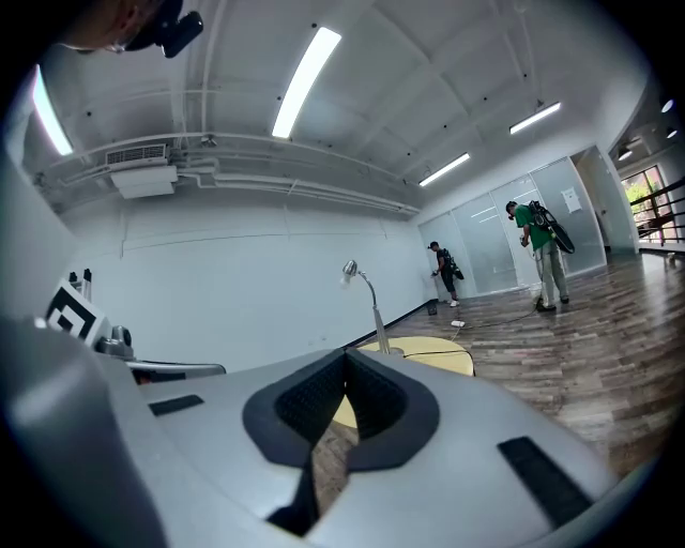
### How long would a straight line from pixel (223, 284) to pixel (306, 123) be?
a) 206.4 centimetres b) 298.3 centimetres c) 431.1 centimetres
b

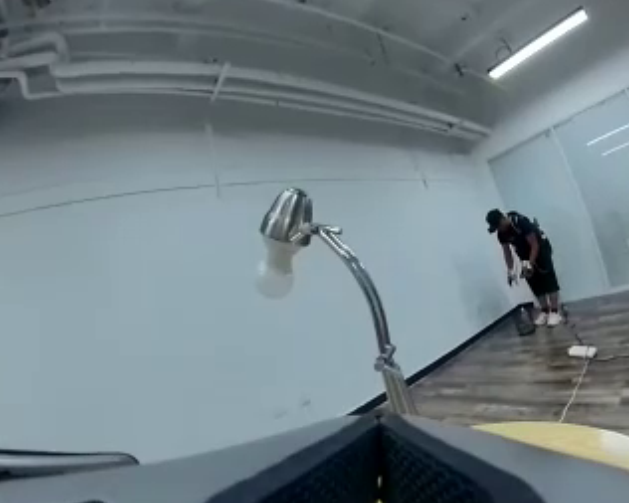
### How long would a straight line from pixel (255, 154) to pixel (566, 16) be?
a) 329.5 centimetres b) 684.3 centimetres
a

